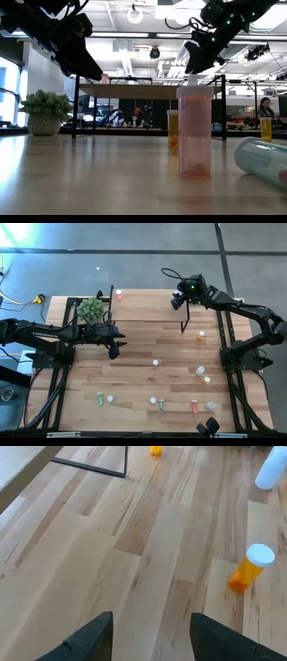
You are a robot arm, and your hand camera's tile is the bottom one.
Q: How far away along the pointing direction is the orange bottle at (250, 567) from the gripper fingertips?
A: 6 in.
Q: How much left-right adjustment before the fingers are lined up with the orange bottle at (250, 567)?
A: Right by 4 in.
